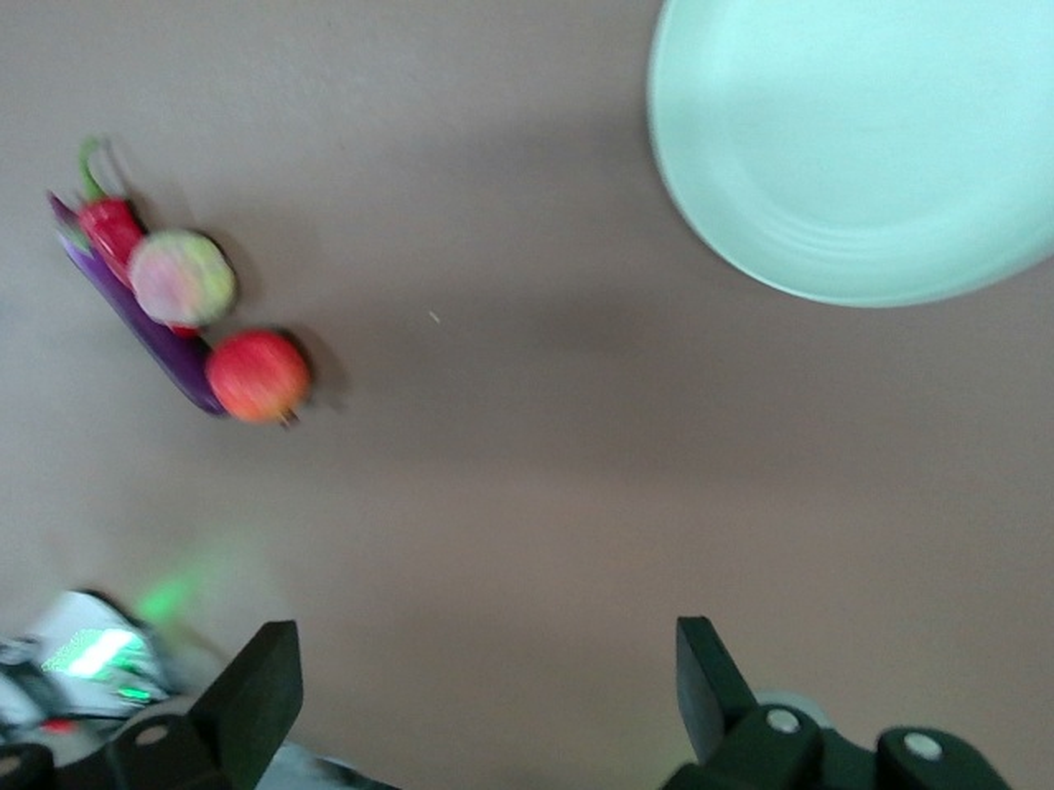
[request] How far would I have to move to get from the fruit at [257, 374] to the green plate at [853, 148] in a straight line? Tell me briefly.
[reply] I get 45.1 cm.
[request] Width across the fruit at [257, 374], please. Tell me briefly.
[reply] Around 8.0 cm across.
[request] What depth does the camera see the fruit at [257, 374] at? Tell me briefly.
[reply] Looks like 52.2 cm.
